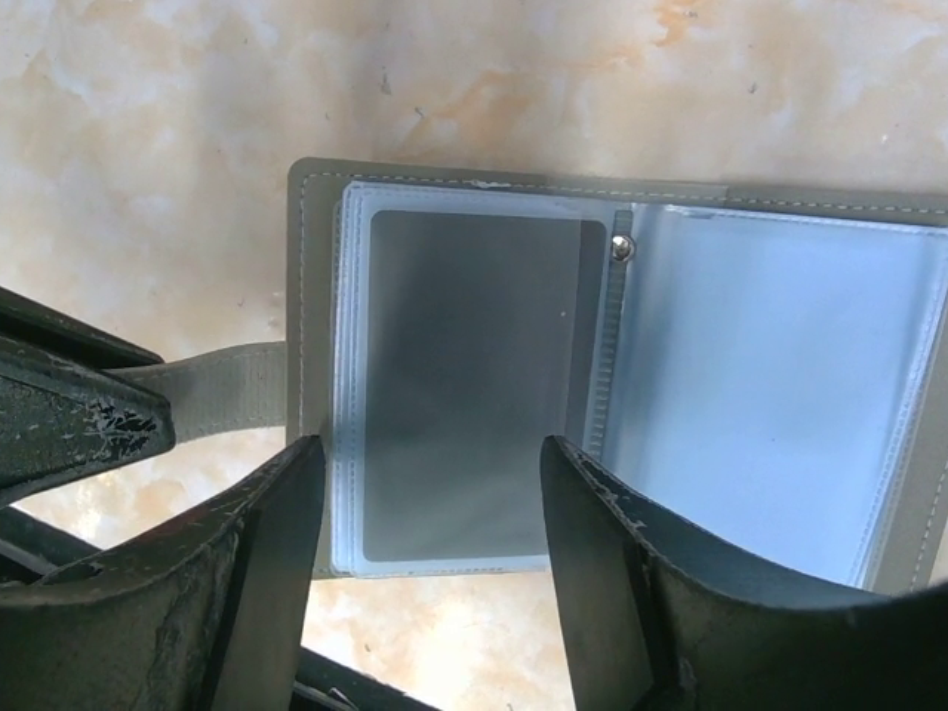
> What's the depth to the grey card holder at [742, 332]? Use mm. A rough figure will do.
142 mm
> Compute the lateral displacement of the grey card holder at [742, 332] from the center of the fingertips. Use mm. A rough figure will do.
69 mm right
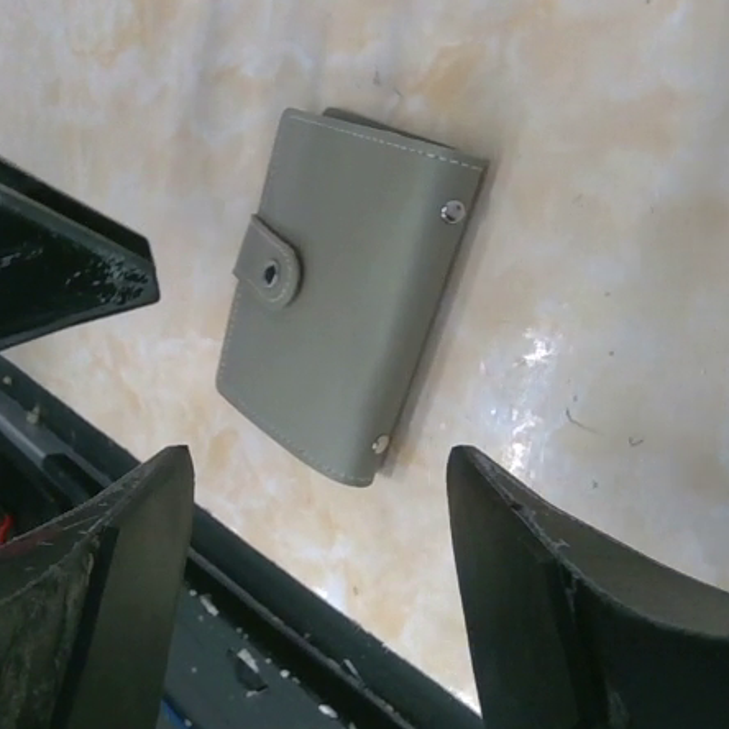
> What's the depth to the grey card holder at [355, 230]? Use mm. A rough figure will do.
213 mm
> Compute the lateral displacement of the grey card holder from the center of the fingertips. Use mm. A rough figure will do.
9 mm right
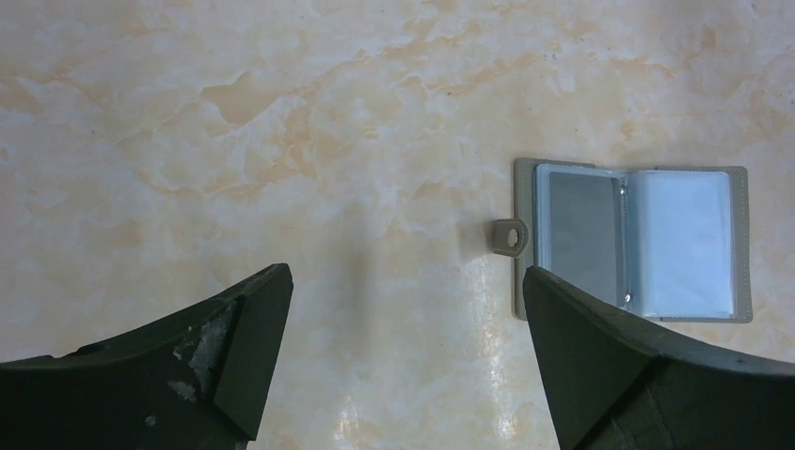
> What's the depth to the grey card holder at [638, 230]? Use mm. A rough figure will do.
264 mm
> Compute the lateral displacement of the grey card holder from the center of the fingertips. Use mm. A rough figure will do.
154 mm right
